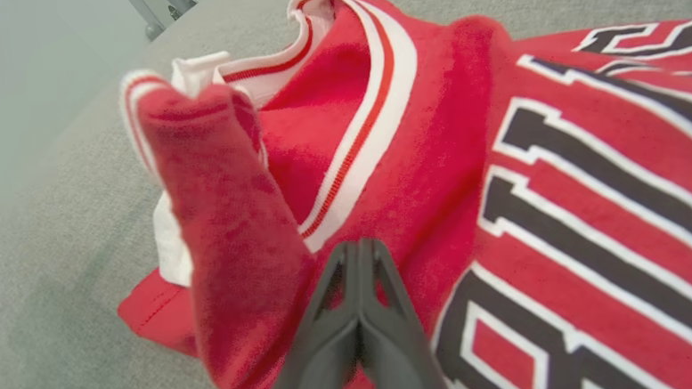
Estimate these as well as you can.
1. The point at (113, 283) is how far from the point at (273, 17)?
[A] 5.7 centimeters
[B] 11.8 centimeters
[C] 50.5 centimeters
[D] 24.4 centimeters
[D]
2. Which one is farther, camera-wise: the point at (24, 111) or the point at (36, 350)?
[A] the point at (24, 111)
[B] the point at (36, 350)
[A]
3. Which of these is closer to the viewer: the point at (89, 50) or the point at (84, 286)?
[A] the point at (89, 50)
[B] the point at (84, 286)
[B]
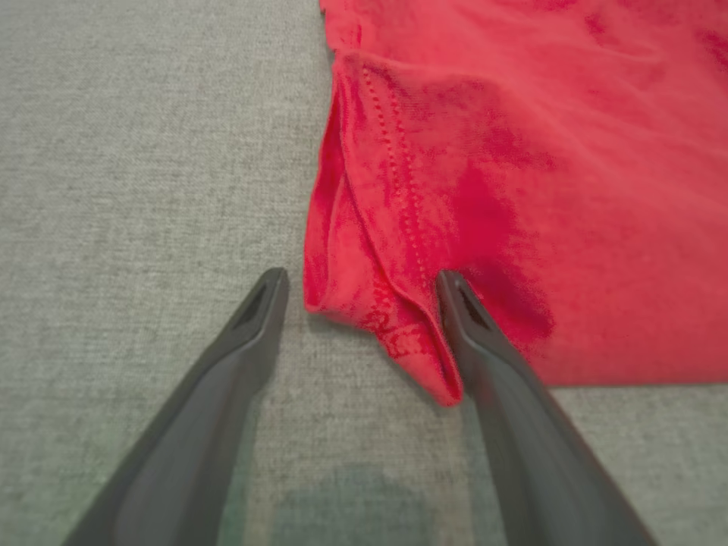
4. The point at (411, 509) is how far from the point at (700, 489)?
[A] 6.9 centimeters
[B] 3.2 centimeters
[A]
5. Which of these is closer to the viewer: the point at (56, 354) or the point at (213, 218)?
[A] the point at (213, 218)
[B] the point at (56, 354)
[B]
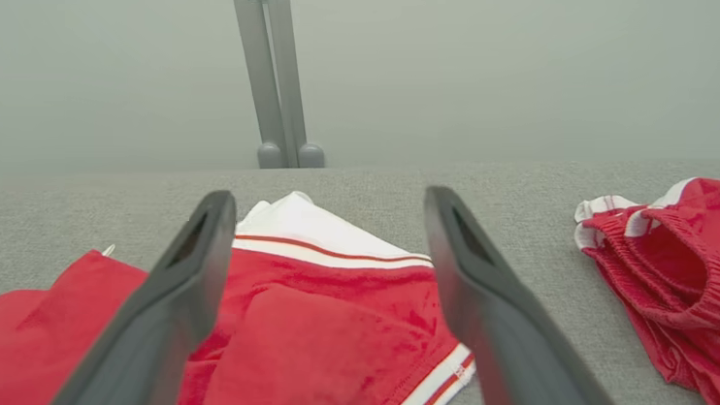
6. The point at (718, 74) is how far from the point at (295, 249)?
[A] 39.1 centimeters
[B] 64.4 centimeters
[B]
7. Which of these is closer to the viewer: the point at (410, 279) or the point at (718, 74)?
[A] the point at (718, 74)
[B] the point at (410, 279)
[B]
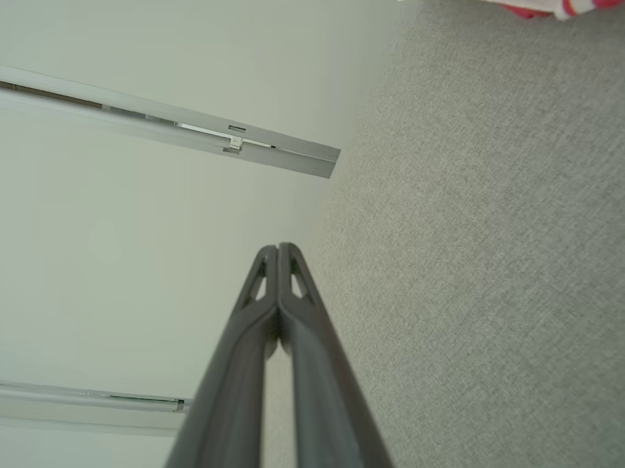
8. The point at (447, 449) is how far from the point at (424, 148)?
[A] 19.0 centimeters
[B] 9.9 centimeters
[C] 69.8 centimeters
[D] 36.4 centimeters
[A]
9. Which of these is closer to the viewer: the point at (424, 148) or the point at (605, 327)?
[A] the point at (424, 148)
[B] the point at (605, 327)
[B]
